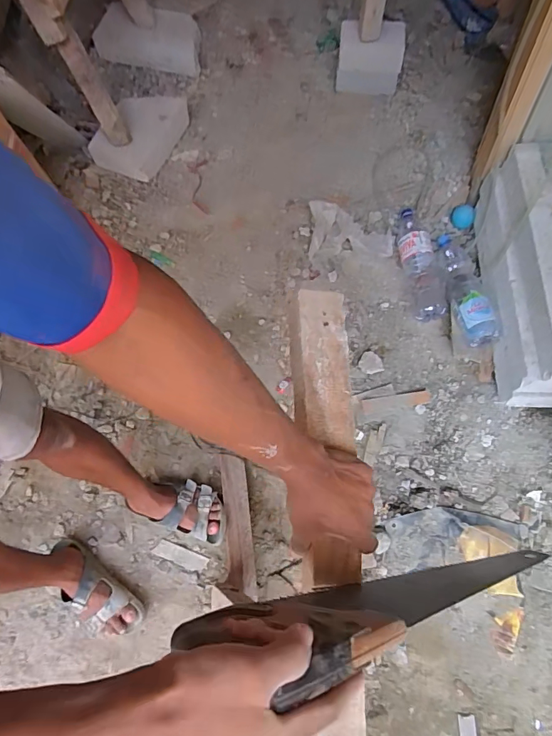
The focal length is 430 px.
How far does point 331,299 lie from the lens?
498 mm

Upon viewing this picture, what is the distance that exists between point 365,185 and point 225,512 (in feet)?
3.48

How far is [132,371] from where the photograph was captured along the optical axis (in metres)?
0.29

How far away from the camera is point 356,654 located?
288 mm

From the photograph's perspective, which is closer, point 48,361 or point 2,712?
point 2,712

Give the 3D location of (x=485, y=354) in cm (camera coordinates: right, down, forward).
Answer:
(54.7, -3.1, 109.8)

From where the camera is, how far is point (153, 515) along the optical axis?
3.126 feet

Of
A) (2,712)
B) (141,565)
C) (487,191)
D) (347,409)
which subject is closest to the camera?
(2,712)

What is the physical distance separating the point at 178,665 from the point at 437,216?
1.31 m

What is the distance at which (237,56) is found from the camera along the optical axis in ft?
5.55

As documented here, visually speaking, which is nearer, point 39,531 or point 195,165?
point 39,531

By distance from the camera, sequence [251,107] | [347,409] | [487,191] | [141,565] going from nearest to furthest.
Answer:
[347,409] < [141,565] < [487,191] < [251,107]

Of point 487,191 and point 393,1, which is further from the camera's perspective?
point 393,1

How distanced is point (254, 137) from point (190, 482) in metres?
1.16

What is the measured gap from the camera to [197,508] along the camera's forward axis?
3.210 feet

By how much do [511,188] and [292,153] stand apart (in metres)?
0.71

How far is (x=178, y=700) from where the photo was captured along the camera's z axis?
0.23 meters

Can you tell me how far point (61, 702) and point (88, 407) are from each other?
39.45 inches

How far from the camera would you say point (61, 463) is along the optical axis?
2.480 feet

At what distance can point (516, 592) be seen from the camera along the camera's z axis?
85.7cm

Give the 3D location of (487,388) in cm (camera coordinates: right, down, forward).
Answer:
(54.2, 5.7, 107.2)

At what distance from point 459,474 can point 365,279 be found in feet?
1.96

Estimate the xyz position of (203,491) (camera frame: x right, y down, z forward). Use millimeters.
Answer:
(-170, 295, 1001)
